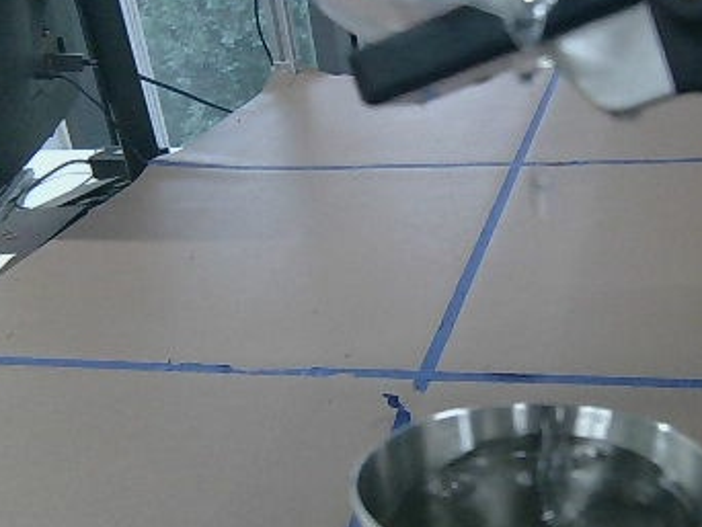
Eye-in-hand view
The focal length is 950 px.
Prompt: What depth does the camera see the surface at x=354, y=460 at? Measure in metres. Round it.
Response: Depth: 0.52 m.

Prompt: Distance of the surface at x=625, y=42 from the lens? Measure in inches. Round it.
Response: It's about 5 in away.

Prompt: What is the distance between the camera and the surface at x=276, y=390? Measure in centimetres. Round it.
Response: Its depth is about 60 cm.

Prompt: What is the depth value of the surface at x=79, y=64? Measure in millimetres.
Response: About 1135 mm.

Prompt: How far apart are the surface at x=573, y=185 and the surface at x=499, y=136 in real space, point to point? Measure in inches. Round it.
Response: They're about 7 in apart.

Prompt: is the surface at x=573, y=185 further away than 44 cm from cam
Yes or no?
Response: yes

